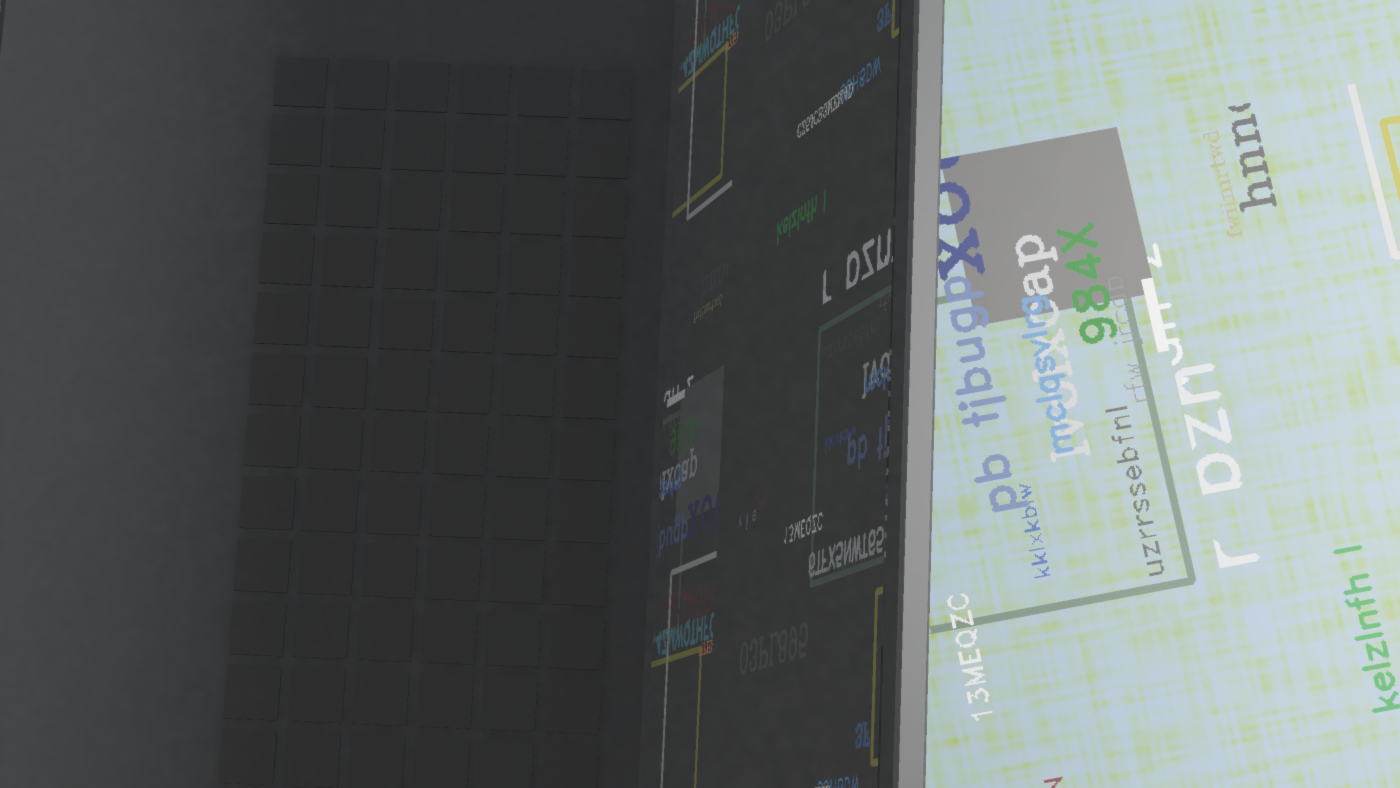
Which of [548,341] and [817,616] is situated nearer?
[817,616]

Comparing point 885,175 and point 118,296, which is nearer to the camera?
point 885,175

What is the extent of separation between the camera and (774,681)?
2.256ft

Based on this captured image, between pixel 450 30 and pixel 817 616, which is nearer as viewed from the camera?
pixel 817 616

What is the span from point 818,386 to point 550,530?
0.502 ft

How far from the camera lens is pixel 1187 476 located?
82.3 cm

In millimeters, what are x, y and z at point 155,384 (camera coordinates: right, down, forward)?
(-165, -3, 816)

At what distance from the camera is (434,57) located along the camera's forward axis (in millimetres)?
839

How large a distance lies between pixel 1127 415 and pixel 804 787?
21.8 cm

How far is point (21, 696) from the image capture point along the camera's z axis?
0.796 meters

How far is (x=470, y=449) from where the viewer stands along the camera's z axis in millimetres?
811

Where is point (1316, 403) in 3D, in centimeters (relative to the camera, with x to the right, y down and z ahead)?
(19.0, 0.3, 82.8)

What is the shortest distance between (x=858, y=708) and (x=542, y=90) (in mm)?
279

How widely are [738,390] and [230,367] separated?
0.172 meters

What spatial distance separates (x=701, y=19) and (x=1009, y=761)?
0.242 metres

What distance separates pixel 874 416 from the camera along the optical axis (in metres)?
0.642

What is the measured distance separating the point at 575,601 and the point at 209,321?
0.142m

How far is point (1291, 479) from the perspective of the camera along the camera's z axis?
823 mm

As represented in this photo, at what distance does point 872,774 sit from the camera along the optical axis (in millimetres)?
618

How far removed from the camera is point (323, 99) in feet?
2.740

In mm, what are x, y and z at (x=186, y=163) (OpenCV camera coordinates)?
(-159, -71, 832)
